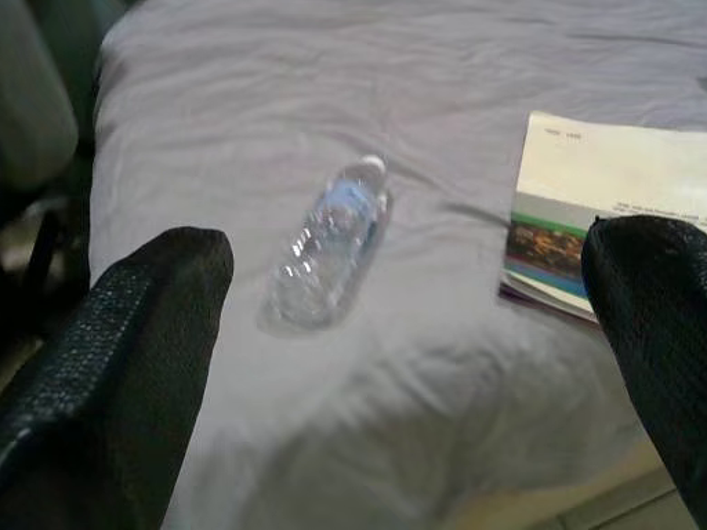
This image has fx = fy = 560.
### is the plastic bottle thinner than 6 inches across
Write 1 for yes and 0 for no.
1

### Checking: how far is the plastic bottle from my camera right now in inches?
The camera's distance to the plastic bottle comes out to 19.3 inches.

